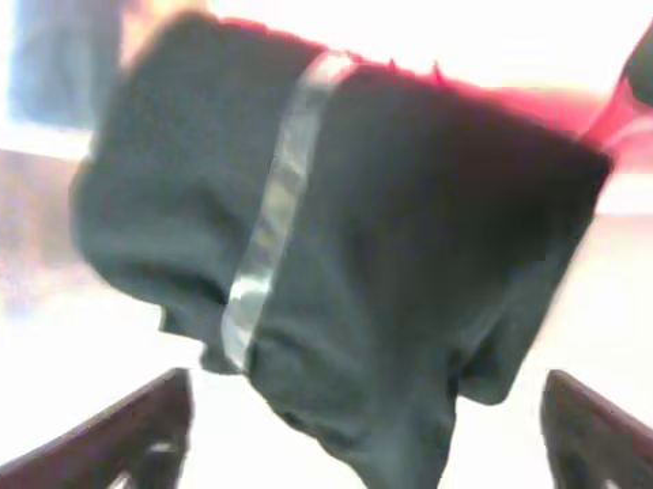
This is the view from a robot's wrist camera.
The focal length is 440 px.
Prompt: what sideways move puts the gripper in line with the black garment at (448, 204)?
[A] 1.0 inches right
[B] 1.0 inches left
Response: A

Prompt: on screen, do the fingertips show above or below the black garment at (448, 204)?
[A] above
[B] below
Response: B

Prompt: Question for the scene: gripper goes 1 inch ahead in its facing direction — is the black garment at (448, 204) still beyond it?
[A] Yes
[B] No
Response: A

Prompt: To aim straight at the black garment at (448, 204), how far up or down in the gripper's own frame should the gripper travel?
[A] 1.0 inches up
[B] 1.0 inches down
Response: A

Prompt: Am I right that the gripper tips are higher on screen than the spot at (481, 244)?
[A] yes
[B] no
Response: B

